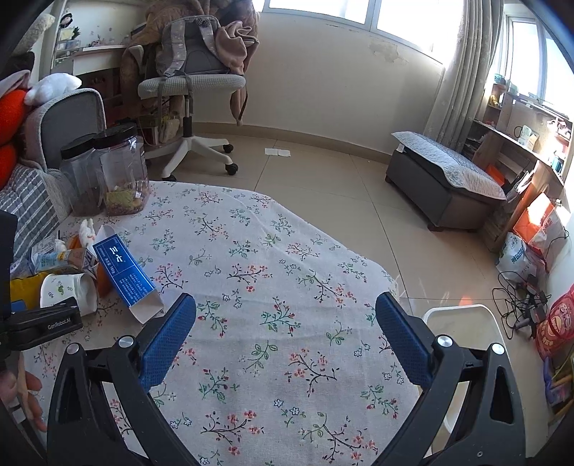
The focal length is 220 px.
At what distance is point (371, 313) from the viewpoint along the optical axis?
0.261 metres

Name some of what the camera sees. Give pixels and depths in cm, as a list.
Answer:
- white bin (463,323): 31.6 cm

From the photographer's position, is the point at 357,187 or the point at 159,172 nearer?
the point at 159,172

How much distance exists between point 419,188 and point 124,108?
65.73 inches

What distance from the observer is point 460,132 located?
115.8 cm

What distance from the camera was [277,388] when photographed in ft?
0.600

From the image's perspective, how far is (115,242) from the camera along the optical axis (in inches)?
8.40

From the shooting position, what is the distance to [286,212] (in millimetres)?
444

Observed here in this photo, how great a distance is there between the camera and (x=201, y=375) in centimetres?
18.2

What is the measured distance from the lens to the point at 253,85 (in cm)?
138.2

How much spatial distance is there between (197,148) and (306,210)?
657 mm

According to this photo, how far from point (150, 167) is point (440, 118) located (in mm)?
1913

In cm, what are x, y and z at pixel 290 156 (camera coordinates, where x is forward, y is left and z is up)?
(136.8, -1.8, 50.1)

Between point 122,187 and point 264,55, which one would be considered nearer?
point 122,187

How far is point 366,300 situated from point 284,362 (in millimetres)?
139

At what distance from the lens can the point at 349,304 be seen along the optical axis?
271 mm

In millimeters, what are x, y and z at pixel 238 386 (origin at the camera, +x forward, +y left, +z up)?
(179, 49, -152)

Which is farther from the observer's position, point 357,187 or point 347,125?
point 347,125
